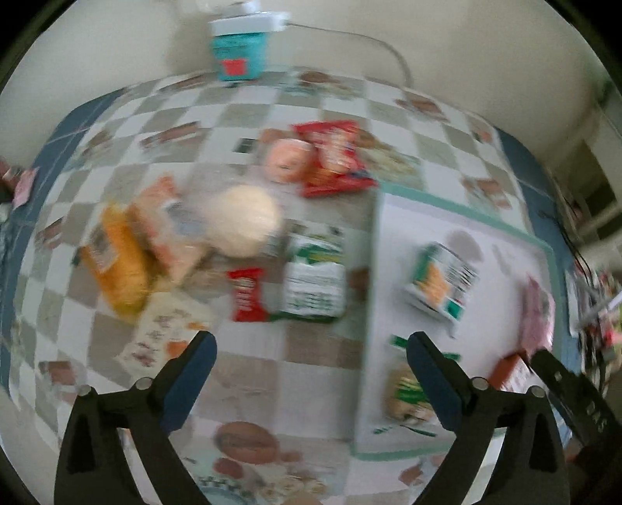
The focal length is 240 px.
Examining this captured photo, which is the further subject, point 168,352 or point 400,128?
point 400,128

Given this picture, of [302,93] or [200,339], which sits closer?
[200,339]

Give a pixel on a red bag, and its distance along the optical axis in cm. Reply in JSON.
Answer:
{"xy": [334, 155], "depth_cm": 20.1}

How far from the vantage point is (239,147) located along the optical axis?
0.24 metres

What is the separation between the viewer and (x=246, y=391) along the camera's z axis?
163mm

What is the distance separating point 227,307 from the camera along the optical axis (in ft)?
0.60

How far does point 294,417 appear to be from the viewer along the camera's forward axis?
0.523 ft

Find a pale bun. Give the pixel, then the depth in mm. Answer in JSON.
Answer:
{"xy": [243, 218], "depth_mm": 165}

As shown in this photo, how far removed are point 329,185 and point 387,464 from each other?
26.6 centimetres

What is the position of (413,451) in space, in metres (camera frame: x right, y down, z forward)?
(0.083, 0.148, 0.135)

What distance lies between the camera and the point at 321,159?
201 millimetres

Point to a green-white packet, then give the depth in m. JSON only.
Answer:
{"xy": [315, 280], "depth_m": 0.171}

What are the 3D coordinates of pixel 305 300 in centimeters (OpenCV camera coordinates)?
(-0.3, 2.3, 16.6)

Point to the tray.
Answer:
[378, 232]

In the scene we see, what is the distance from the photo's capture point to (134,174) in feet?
0.72

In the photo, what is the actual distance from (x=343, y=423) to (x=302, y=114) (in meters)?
0.34

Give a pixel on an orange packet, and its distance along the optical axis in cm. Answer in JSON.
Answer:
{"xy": [120, 265], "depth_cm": 14.4}

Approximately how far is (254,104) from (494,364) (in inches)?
17.23

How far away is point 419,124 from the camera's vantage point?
289 mm

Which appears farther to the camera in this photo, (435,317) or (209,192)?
(209,192)

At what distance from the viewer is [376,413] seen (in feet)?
0.53

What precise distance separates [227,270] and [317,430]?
0.15 m

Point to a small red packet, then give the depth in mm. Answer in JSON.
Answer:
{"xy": [246, 295], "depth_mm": 174}
